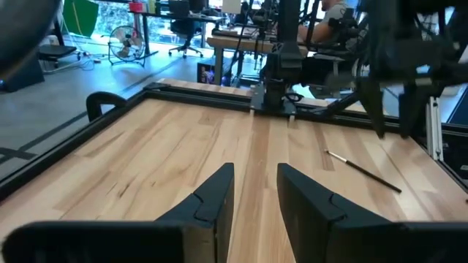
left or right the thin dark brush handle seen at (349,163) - right
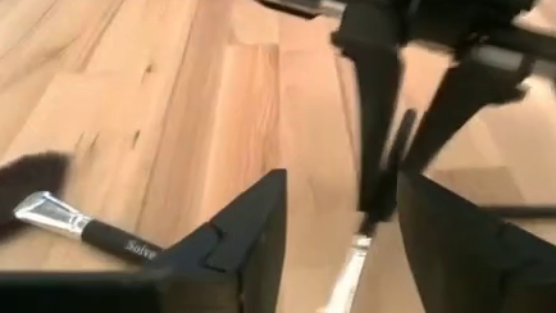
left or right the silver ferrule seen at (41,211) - left
